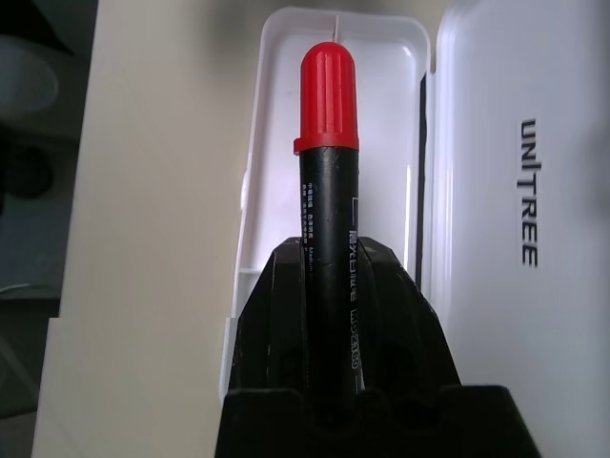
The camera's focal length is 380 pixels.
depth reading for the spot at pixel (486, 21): 165 millimetres
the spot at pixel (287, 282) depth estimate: 96 millimetres
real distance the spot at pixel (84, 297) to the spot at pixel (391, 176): 162 millimetres
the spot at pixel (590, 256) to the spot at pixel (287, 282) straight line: 91 millimetres
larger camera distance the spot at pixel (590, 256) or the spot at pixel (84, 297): the spot at pixel (84, 297)
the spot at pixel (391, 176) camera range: 187 millimetres
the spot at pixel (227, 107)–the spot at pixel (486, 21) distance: 128 millimetres
